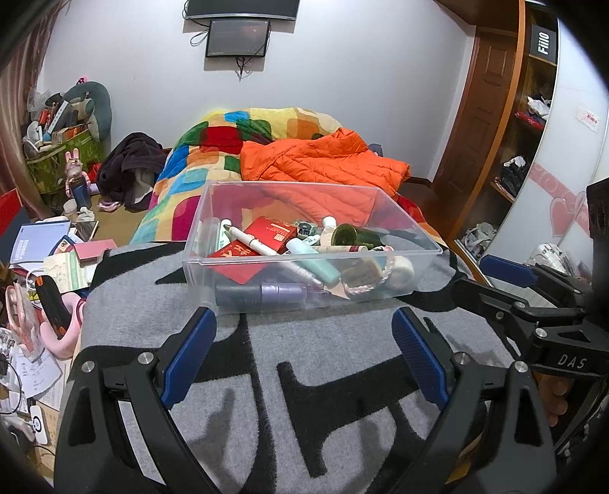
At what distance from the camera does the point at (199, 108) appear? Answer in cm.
133.7 cm.
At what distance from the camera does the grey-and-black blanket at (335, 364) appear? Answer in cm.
18.6 cm.
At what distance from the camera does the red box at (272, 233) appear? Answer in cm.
28.3 cm.
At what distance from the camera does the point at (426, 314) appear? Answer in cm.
24.8 cm.
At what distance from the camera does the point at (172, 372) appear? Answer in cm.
6.2 cm.
